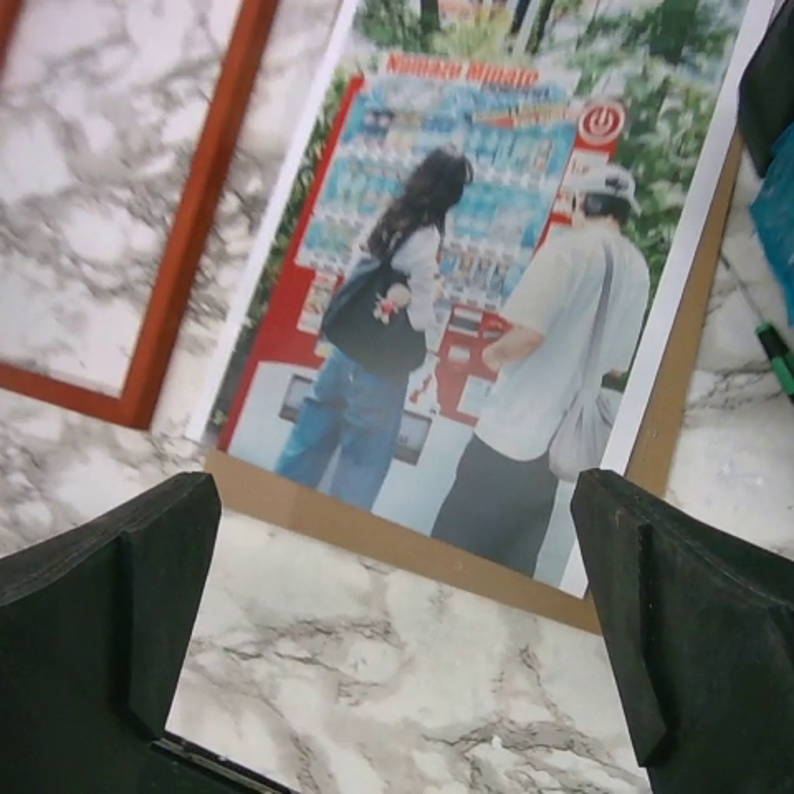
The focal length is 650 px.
With respect to the fingers, the brown backing board at (253, 492) is located on the left.
The along-axis distance from the fingertips to the brown backing board at (253, 492) works out to 16 cm.
